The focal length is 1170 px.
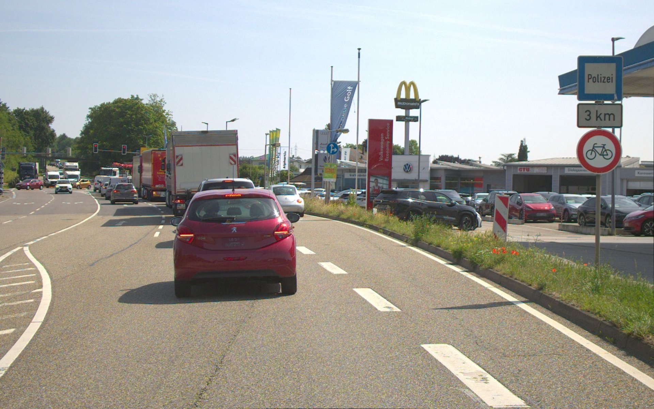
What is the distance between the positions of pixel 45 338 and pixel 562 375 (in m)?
5.57

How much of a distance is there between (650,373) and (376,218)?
32.7 metres

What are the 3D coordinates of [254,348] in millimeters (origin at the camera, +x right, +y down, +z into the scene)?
(-645, 1361, 10787)

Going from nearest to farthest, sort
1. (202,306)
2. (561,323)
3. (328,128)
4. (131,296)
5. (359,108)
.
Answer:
(561,323) < (202,306) < (131,296) < (359,108) < (328,128)

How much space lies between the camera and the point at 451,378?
8879 mm

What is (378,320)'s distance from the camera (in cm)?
1290

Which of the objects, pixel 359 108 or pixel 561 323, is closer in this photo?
pixel 561 323

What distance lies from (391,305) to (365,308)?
38 centimetres

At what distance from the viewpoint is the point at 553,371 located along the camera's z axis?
368 inches

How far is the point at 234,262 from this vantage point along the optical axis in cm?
1530

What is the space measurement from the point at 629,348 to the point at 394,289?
658 cm

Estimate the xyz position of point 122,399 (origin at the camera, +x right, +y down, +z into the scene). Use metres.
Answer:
(-1.47, 1.43, 8.47)

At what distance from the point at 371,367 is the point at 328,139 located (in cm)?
5935

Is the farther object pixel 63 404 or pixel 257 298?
pixel 257 298

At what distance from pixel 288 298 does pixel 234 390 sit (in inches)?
281

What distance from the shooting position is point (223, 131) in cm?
4656

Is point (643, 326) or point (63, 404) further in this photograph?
point (643, 326)

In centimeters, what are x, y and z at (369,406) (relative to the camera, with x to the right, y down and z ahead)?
(31, 141, 802)

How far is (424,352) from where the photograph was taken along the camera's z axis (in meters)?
10.4

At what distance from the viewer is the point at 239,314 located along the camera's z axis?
13794mm

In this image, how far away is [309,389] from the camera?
865cm

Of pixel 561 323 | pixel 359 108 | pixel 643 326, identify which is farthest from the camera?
pixel 359 108

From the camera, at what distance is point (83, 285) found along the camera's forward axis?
18.5 meters
